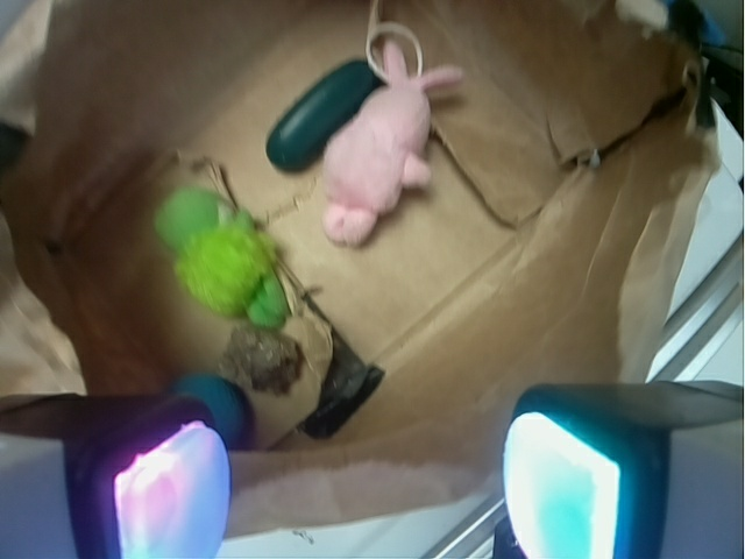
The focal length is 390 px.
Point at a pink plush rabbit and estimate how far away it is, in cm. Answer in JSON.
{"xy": [375, 151], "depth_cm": 17.0}
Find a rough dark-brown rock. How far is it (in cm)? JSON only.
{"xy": [263, 355], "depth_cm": 17.5}
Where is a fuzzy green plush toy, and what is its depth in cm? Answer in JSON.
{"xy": [224, 263], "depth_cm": 16.8}
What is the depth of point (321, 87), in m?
0.191
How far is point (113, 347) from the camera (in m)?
0.195
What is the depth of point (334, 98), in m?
0.190
